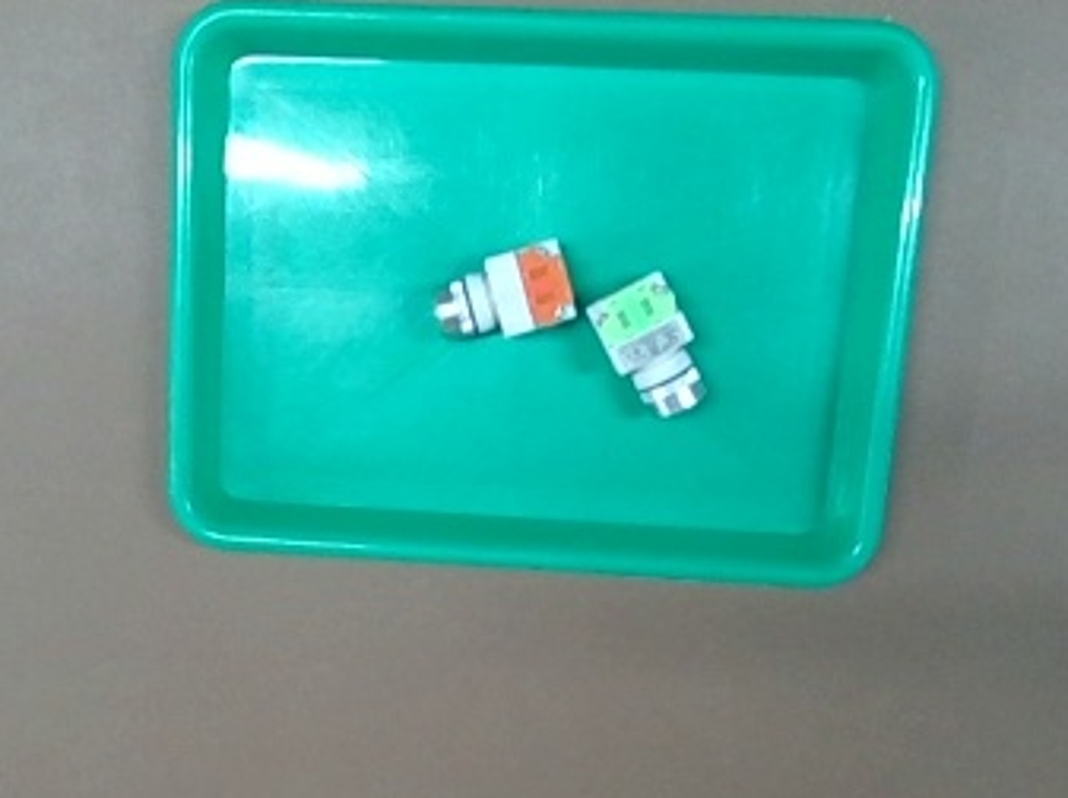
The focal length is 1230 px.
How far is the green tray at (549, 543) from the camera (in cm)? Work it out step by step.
True span ≈ 34.3 cm
Edge pixels: (168, 280), (915, 307)
Apparent span = sqrt((915 - 168)^2 + (307 - 280)^2) = 747 px
Depth = focal length * true span / apparent span = 1230 * 34.3 / 747 = 56.5 cm
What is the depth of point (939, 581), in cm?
59.8
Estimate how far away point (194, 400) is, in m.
0.595
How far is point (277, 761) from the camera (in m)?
0.645
